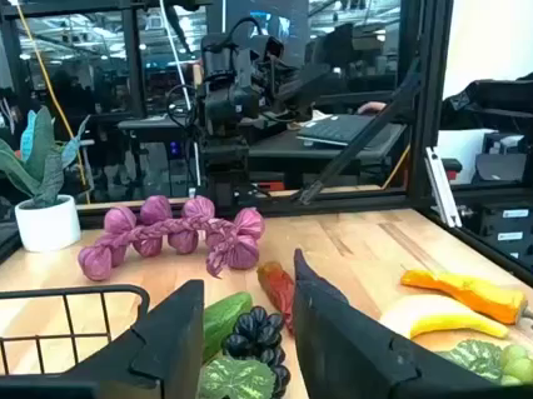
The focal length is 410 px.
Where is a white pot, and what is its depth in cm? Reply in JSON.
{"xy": [48, 224], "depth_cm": 74.4}
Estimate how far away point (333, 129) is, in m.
1.206
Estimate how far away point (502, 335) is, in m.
0.413
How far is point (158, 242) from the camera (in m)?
0.672
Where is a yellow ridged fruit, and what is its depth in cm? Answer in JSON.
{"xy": [419, 314], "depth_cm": 42.7}
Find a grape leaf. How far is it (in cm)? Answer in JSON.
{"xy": [239, 380], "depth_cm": 29.3}
